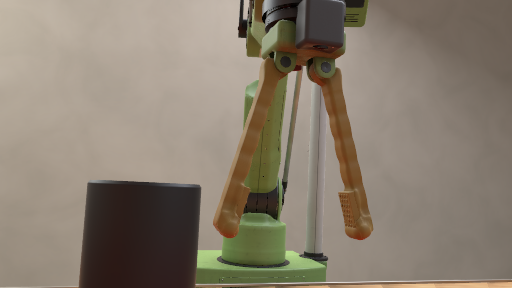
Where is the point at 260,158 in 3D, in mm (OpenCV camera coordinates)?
(11, 36, 1080)

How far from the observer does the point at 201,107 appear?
2.782m

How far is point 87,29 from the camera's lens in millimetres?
2626

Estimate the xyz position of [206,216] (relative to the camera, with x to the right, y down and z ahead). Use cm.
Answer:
(-31.2, 45.7, 273.2)

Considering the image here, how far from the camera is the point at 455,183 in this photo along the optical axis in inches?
129.25

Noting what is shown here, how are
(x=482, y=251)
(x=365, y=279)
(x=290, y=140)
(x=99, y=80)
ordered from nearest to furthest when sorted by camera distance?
(x=290, y=140) → (x=99, y=80) → (x=365, y=279) → (x=482, y=251)

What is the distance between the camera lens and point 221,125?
2.809m

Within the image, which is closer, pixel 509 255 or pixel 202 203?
pixel 202 203

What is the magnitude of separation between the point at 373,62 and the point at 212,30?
1199 millimetres

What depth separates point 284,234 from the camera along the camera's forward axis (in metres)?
1.193

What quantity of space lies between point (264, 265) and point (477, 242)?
274.6 centimetres

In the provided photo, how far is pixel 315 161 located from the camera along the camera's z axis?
1335mm

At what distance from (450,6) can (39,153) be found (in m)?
3.137

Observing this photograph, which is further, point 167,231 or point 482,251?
point 482,251

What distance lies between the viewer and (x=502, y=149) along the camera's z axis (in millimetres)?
3436

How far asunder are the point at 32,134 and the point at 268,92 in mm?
2508

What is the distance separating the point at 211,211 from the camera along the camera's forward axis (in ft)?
9.000

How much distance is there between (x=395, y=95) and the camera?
10.499 ft

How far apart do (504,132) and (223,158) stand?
7.532ft

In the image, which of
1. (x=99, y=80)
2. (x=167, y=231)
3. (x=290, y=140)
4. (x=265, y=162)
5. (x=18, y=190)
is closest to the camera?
(x=167, y=231)

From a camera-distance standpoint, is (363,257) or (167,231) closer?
(167,231)

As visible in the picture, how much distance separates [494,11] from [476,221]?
1707 mm

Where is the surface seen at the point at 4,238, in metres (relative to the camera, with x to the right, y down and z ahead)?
(-1.395, 0.524, 2.406)
